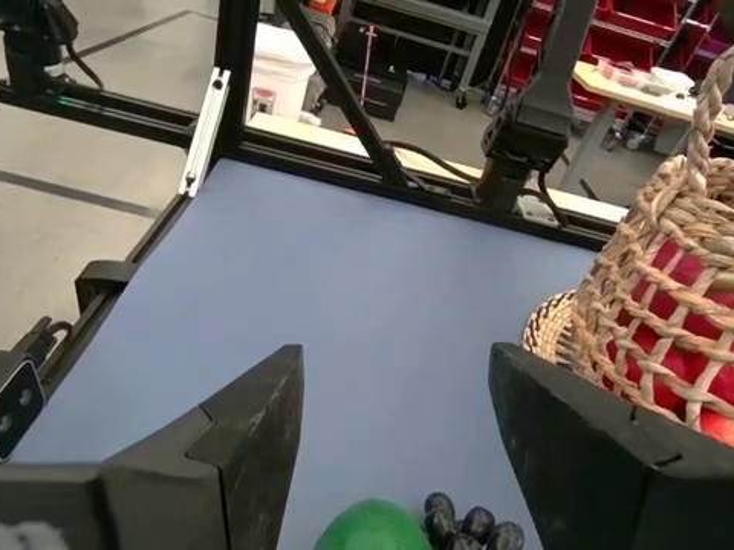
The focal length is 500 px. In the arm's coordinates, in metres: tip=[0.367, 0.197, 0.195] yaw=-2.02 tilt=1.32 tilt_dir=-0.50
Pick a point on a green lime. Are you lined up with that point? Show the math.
Green lime: pixel (373, 526)
Where the gripper would land, going straight down: below the image
Offset right in the image ≈ 0.033 m
Offset up in the image ≈ 0.045 m
Image right, in the arm's axes = (cos(yaw), sin(yaw)) = (cos(-2.02), sin(-2.02)) = (-0.434, -0.901)
Image up, in the arm's axes = (-sin(yaw), cos(yaw)) = (0.901, -0.434)
Move = offset right × image right + offset up × image up = 0.033 × (-0.434, -0.901) + 0.045 × (0.901, -0.434) = (0.026, -0.049) m
Target = tip + move = (0.367, 0.197) + (0.026, -0.049) = (0.393, 0.148) m
Distance to move = √(0.026² + (-0.049)²) = 0.055 m
Lined up (within 0.02 m)? 0.055 ≥ 0.02, so no
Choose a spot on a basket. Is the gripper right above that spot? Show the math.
Basket: pixel (707, 287)
Where the gripper would land, going straight down: below the image
Offset right in the image ≈ 0.191 m
Offset up in the image ≈ 0.130 m
Image right, in the arm's axes = (cos(yaw), sin(yaw)) = (cos(-2.02), sin(-2.02)) = (-0.434, -0.901)
Image up, in the arm's axes = (-sin(yaw), cos(yaw)) = (0.901, -0.434)
Move = offset right × image right + offset up × image up = 0.191 × (-0.434, -0.901) + 0.130 × (0.901, -0.434) = (0.034, -0.229) m
Target = tip + move = (0.367, 0.197) + (0.034, -0.229) = (0.401, -0.032) m
Distance to move = √(0.034² + (-0.229)²) = 0.232 m
Lined up (within 0.02 m)? 0.232 ≥ 0.02, so no
